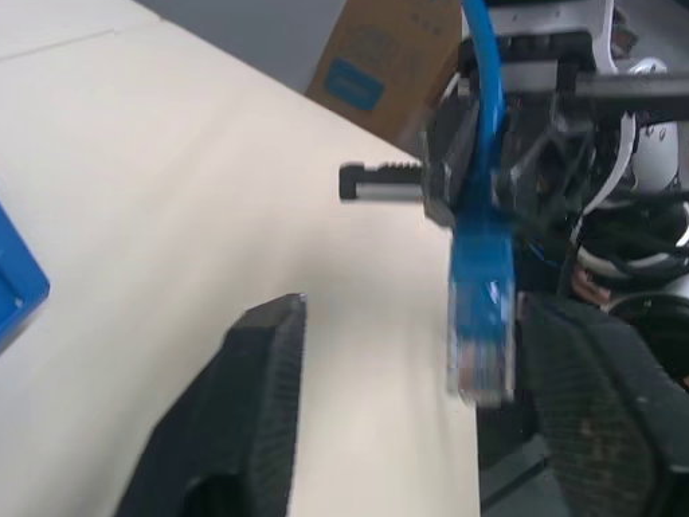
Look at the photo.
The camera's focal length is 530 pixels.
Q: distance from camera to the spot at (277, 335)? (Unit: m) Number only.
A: 0.080
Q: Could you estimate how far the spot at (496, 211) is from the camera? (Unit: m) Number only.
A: 0.120
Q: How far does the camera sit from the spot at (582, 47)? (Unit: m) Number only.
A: 0.164
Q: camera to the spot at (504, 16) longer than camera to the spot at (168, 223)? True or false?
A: false
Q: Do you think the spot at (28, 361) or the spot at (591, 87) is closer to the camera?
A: spot at (591, 87)
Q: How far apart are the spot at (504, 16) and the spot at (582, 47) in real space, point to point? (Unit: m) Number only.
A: 0.029
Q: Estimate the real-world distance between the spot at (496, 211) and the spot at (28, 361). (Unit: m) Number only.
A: 0.203
